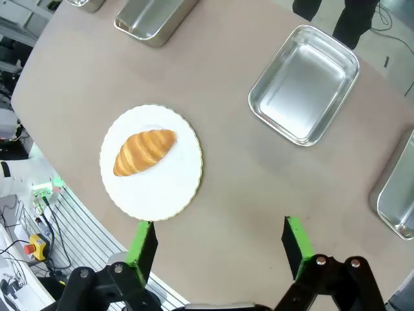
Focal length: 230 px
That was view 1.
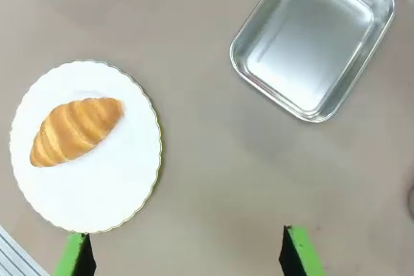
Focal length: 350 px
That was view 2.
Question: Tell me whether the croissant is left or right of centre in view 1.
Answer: left

